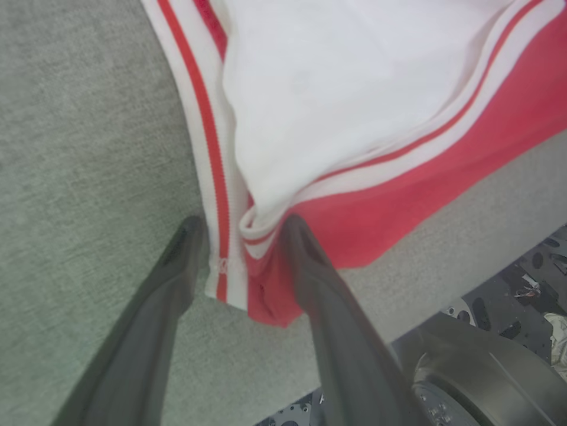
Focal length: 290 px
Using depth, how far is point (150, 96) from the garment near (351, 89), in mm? I get 69mm.
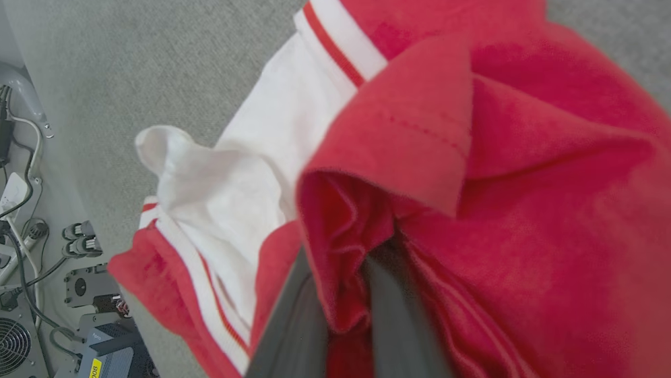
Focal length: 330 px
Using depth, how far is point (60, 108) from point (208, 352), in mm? I get 178mm.
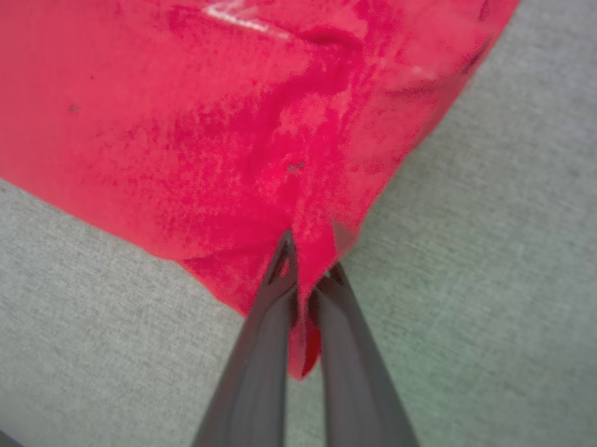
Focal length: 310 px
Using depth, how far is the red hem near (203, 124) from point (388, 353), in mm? I get 96mm.
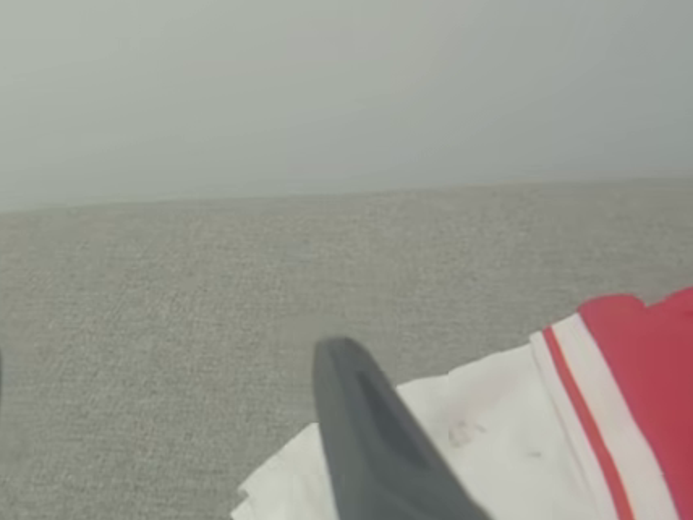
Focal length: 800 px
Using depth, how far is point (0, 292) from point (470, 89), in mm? I get 365mm.
